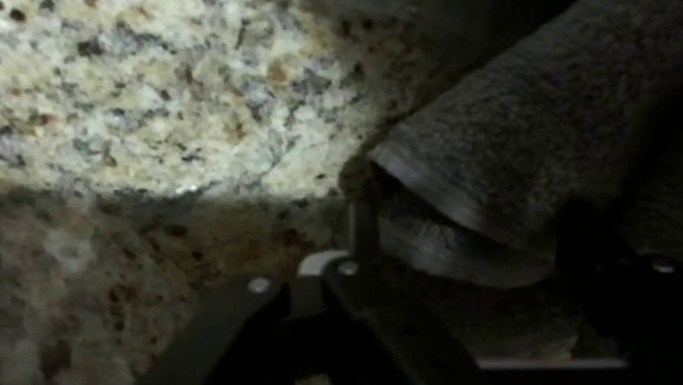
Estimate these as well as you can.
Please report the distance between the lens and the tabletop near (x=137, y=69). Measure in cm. 16.6 cm
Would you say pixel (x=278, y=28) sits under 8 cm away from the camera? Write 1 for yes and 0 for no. 0
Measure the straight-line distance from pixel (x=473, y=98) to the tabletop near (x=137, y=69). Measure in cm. 9.4 cm
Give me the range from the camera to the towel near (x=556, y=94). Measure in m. 0.140 m
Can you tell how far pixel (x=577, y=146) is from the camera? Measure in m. 0.143 m
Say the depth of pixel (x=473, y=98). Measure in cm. 14.8 cm
